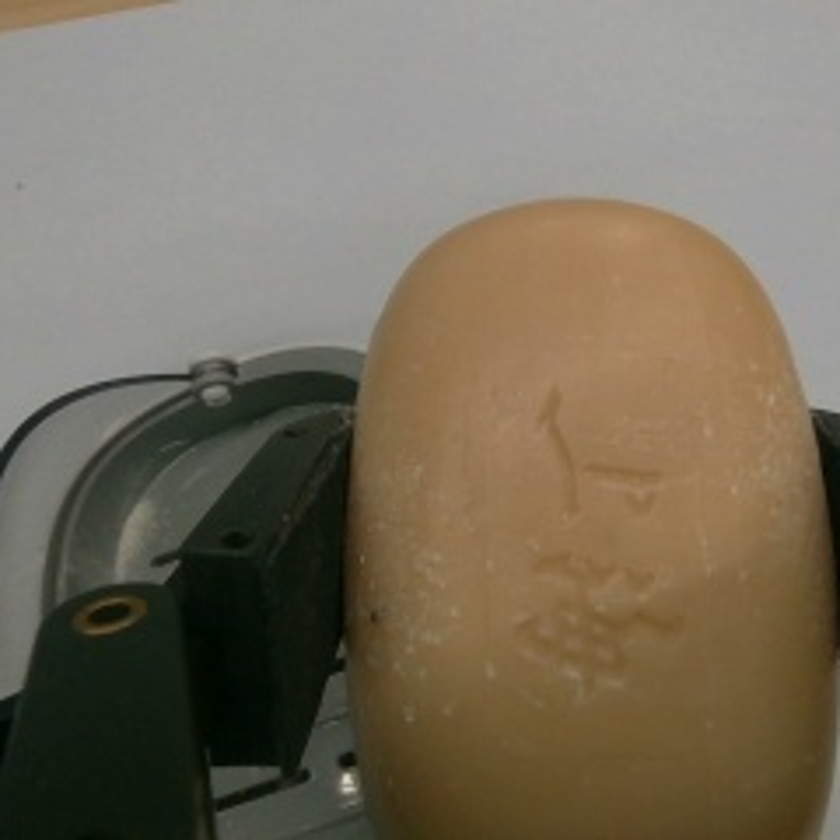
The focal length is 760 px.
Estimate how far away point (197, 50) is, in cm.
26.9
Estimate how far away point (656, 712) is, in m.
0.068
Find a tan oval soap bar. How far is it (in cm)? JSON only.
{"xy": [593, 600], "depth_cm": 6.9}
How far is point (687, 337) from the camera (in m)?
0.079
